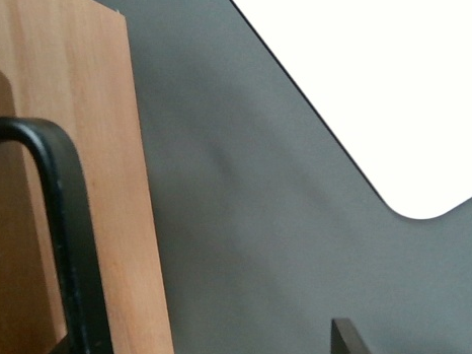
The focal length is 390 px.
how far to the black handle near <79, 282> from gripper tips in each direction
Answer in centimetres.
left 3.7 cm; up 3.1 cm; back 3.6 cm

